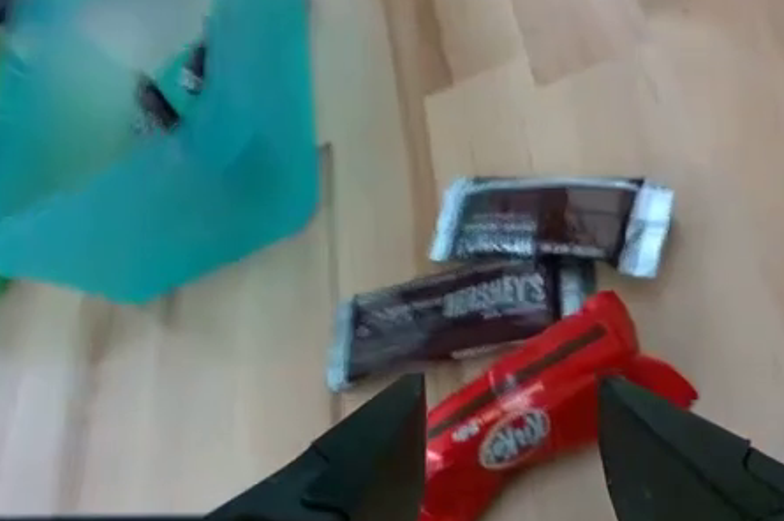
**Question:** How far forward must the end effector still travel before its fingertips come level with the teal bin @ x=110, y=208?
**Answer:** The teal bin @ x=110, y=208 is 90 mm ahead.

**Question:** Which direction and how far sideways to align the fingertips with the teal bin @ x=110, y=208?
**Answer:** For the teal bin @ x=110, y=208: 127 mm to the left.

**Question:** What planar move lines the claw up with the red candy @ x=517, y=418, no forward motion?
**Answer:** Move the gripper 3 mm to the right and 19 mm down.

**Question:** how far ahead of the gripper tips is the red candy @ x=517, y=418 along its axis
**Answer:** Roughly 23 mm ahead of the tips.

